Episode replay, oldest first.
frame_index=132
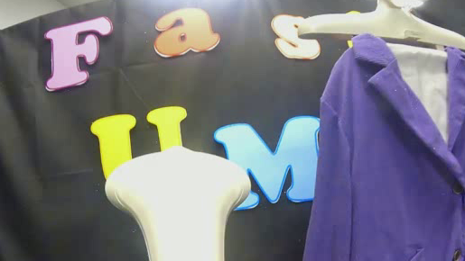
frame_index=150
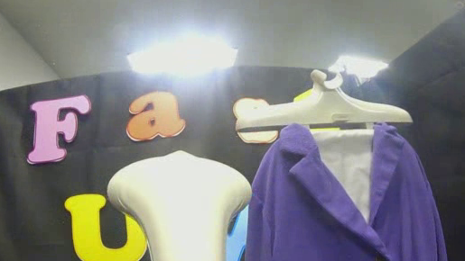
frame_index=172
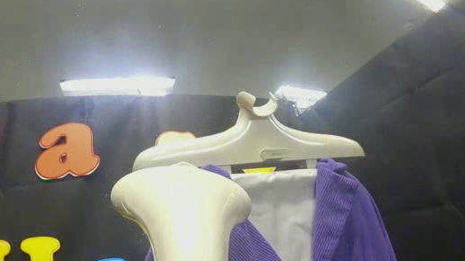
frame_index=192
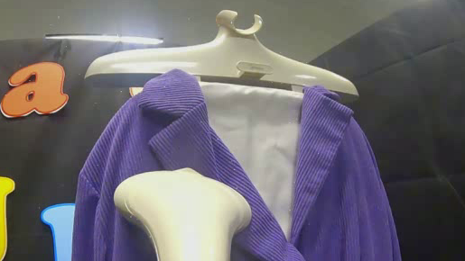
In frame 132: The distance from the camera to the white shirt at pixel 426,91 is 0.418 metres.
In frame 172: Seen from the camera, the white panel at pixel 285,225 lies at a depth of 0.378 metres.
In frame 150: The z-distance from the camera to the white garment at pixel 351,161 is 0.523 metres.
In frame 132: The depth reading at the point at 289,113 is 1.013 metres.
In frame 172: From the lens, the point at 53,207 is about 0.774 metres away.
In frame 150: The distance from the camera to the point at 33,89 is 1.033 metres.
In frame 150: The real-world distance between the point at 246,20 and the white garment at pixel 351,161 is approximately 2.437 metres.
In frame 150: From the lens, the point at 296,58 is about 3.413 metres away.
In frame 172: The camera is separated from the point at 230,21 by 2.345 metres.
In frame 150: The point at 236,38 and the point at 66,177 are 2.443 metres apart.
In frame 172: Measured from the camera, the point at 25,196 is 0.747 metres away.
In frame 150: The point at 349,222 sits 0.427 metres from the camera.
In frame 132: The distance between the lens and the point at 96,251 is 0.809 metres.
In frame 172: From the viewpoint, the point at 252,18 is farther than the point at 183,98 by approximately 1.032 metres.
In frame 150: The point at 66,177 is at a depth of 0.921 metres.
